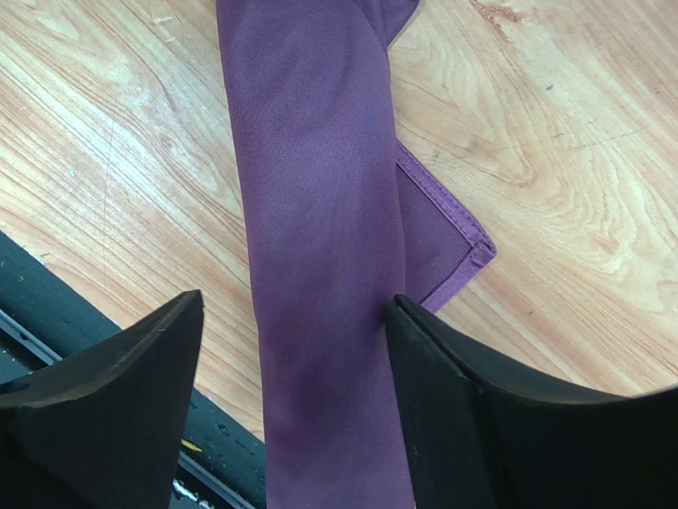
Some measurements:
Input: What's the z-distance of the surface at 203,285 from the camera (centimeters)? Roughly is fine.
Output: 19 centimeters.
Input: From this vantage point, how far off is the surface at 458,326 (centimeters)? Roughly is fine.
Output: 21 centimeters.
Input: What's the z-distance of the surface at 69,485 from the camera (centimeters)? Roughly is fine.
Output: 6 centimeters.
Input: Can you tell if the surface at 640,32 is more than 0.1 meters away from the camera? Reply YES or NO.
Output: YES.
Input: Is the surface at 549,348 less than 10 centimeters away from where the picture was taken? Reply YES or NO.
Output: NO.
